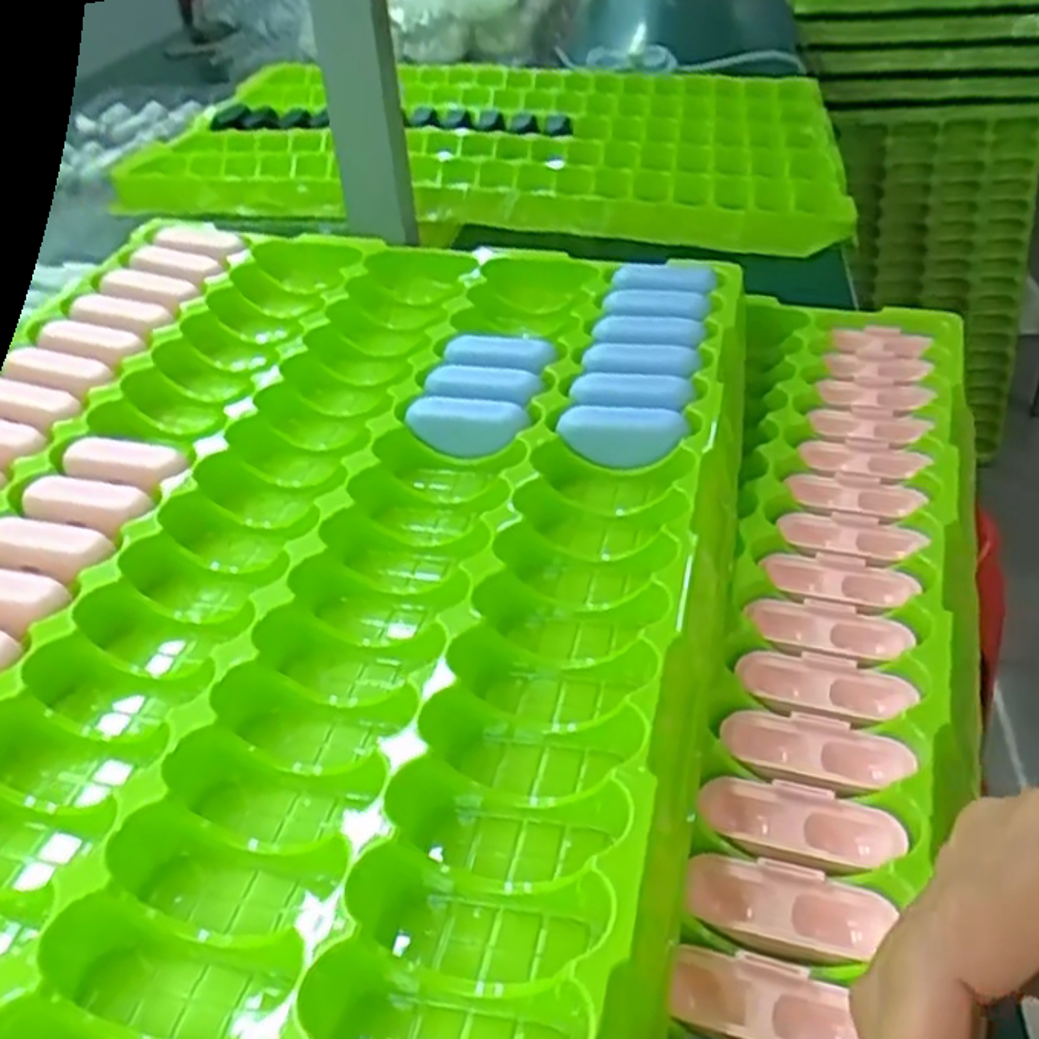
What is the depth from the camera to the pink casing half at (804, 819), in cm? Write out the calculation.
Opposite edges: (698, 800), (906, 853)
True size across the view ≈ 7.0 cm
Size in pixels = sqrt((906 - 698)^2 + (853 - 800)^2) = 215 px
Focal length ≈ 980 px
Depth = focal length * true size / size in pixels = 980 * 7.0 / 215 = 31.9 cm
